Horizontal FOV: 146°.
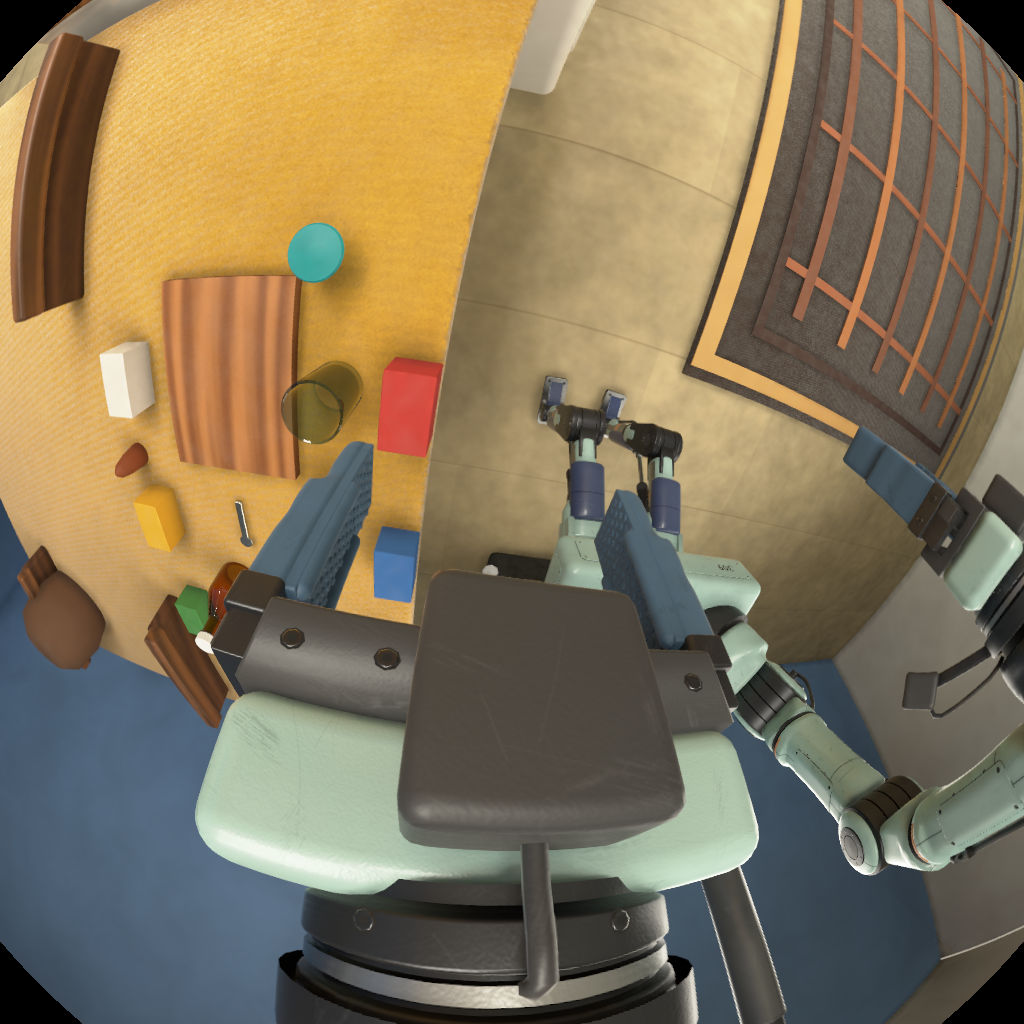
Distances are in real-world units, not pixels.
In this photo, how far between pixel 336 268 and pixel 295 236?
0.06 m

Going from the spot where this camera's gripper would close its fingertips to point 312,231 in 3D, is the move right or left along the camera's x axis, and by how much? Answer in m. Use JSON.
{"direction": "left", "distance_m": 0.192}

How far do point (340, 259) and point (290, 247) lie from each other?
6.0 cm

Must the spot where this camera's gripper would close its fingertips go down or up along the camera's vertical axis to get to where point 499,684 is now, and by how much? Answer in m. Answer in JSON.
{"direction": "down", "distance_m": 0.026}

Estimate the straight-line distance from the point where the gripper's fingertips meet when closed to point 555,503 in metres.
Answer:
1.34

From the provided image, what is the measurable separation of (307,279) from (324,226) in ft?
0.19

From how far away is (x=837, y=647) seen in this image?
2.46m

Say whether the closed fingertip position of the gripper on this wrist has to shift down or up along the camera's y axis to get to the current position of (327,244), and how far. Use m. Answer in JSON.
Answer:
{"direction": "up", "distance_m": 0.260}

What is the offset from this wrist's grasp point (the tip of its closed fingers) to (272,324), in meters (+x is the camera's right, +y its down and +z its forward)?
(-0.279, -0.218, 0.230)

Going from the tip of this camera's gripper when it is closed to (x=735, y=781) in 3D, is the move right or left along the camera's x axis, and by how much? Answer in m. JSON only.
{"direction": "right", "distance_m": 0.049}

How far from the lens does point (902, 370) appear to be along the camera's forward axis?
1111mm

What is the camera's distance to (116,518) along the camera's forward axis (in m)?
0.55

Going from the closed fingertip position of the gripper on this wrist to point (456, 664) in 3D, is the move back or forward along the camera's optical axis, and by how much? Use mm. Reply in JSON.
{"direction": "back", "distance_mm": 115}

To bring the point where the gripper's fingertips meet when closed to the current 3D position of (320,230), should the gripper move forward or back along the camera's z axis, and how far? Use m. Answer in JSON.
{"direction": "forward", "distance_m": 0.143}

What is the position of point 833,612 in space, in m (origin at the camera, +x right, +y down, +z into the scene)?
(2.243, 0.701, 2.123)

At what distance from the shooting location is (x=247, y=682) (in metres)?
0.05

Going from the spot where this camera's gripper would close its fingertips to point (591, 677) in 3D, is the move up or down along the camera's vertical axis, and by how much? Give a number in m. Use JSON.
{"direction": "down", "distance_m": 0.027}

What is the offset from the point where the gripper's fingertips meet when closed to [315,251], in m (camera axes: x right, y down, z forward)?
(-0.189, -0.255, 0.154)

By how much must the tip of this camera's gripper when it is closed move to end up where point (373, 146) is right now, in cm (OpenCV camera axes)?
(-14.3, -39.2, 13.4)

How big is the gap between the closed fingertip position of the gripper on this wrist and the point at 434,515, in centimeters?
136.6
